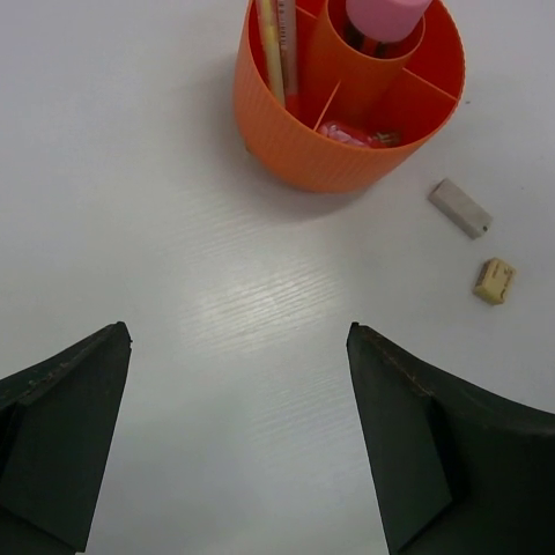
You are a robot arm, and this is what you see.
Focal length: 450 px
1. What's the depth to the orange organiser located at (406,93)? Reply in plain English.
It's 303 millimeters away.
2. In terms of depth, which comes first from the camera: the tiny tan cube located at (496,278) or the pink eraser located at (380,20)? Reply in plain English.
The closer one is the pink eraser.
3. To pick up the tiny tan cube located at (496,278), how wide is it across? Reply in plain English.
Best guess: 26 millimeters.
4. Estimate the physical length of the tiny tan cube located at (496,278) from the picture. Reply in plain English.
Roughly 36 millimeters.
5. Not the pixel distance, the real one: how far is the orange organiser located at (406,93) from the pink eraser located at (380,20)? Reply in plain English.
~70 millimeters
